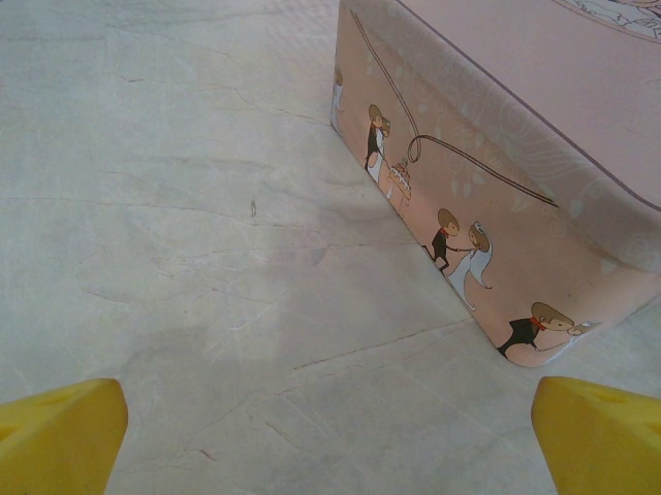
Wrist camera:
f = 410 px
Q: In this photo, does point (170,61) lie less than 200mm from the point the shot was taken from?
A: No.
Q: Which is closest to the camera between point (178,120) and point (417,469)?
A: Point (417,469).
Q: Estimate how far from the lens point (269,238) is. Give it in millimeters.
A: 184mm.
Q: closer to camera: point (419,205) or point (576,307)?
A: Point (576,307).
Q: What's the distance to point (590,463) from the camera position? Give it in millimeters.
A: 75mm.
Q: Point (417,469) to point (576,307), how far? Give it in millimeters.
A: 71mm.
